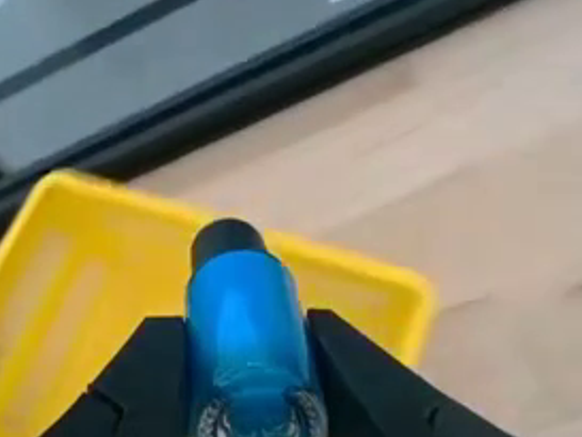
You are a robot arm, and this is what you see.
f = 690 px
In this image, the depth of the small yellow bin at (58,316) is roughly 269 millimeters.
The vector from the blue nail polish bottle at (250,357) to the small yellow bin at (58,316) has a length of 205 millimeters.
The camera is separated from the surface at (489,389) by 238 millimeters.
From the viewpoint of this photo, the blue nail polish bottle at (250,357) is 86 millimeters away.
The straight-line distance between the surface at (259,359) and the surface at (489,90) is 231 millimeters.
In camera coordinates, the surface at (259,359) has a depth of 86 millimeters.
